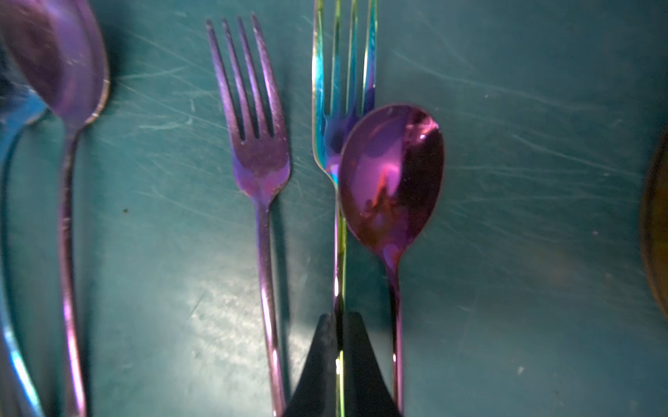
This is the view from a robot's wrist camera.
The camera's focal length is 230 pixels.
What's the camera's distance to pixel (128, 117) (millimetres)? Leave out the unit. 96
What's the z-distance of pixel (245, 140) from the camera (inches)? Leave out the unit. 3.7
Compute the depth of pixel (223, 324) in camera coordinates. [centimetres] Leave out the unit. 10.3
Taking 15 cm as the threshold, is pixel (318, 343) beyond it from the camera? No.
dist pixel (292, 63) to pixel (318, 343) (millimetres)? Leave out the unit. 98
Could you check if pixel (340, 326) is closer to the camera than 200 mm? Yes.
